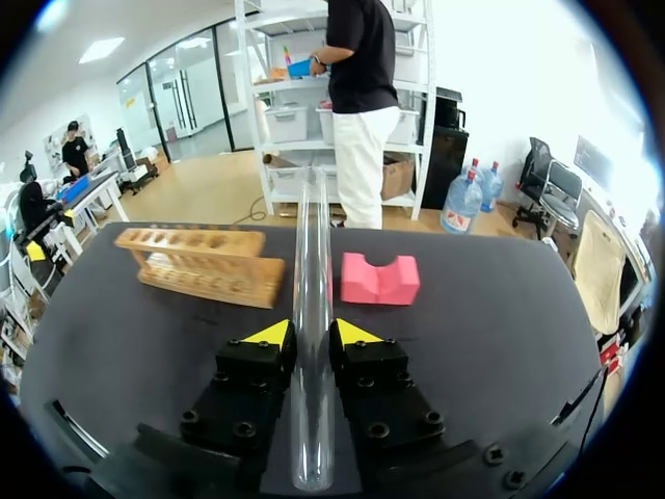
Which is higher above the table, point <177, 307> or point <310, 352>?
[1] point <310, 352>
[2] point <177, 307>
[1]
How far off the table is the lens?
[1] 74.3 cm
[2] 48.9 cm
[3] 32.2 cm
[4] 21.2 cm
[4]
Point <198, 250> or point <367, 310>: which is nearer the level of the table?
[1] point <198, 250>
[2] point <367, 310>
[2]
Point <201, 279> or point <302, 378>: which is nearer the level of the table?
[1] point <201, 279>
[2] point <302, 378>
[1]
